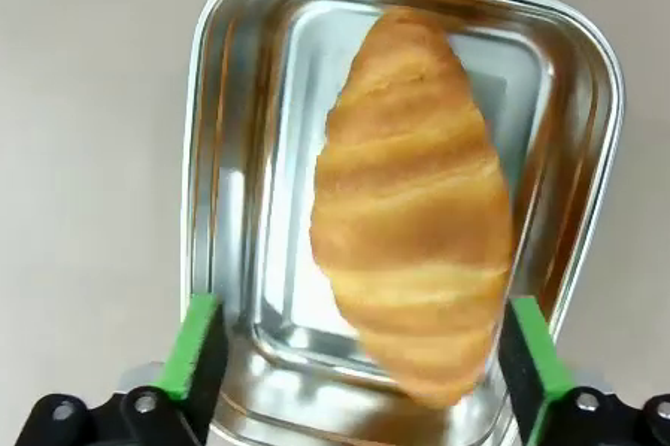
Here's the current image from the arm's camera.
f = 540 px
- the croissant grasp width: 0.067 m
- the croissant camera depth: 0.169 m
